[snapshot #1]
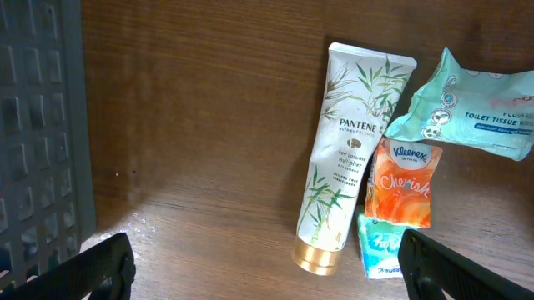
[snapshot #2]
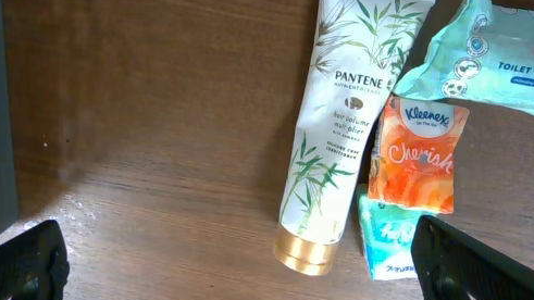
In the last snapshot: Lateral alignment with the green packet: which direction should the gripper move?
right
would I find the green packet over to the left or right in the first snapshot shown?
right
